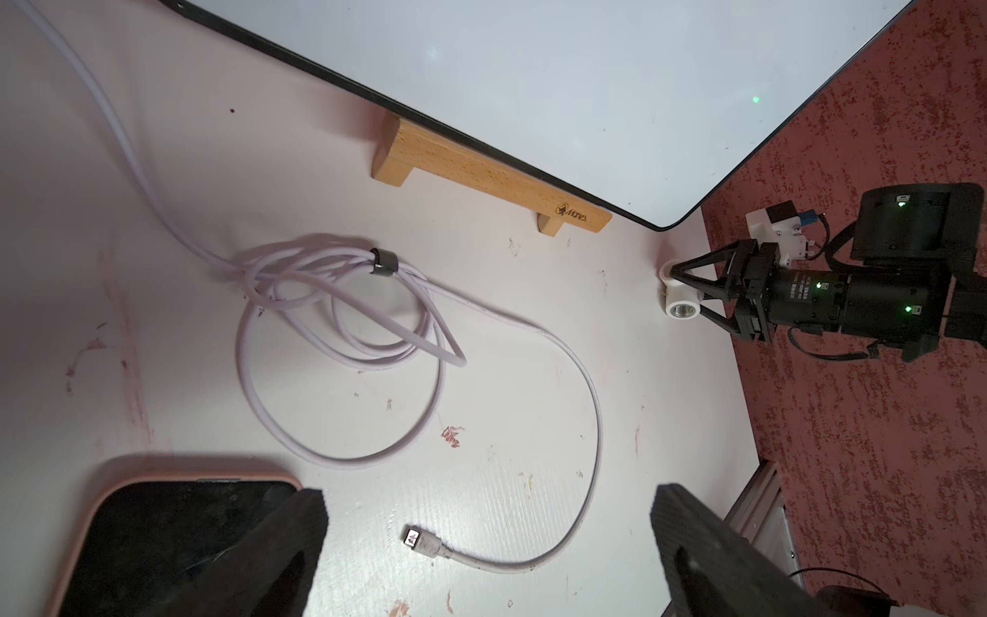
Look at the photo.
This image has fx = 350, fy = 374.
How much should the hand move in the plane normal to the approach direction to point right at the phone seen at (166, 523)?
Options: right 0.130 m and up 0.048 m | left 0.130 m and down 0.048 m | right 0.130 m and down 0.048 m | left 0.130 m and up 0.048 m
left 0.130 m and down 0.048 m

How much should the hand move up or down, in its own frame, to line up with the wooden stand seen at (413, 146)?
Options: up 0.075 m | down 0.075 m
up 0.075 m

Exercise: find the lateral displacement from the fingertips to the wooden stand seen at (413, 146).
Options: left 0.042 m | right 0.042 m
left 0.042 m

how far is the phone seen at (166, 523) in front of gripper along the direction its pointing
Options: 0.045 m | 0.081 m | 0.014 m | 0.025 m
0.025 m

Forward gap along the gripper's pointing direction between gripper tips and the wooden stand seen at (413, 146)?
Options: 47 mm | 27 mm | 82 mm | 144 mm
144 mm

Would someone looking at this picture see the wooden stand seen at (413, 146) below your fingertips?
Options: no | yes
no

